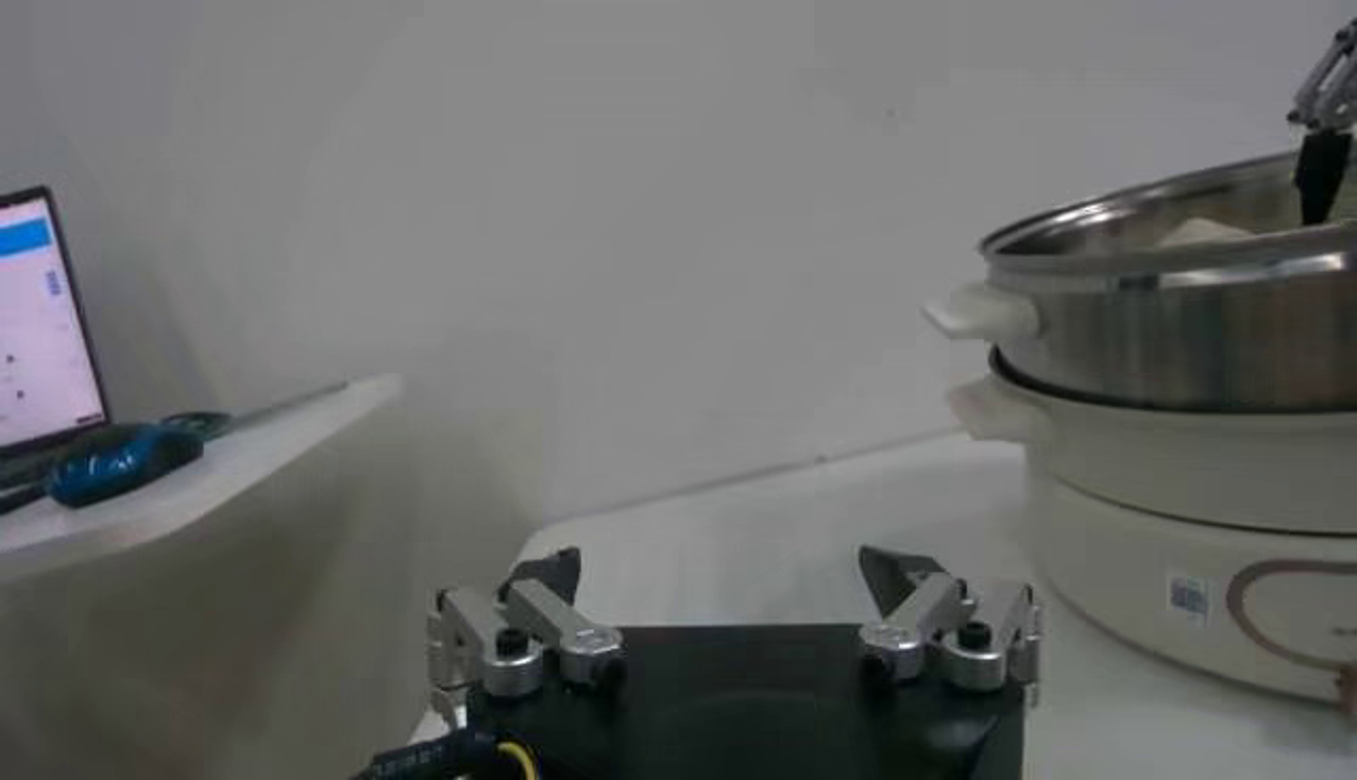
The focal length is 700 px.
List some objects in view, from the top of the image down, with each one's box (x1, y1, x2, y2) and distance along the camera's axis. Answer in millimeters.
laptop: [0, 187, 110, 492]; 627 mm
white electric cooking pot: [948, 375, 1357, 534]; 276 mm
blue computer mouse: [47, 424, 204, 507]; 400 mm
white electric cooking pot: [1026, 464, 1357, 702]; 299 mm

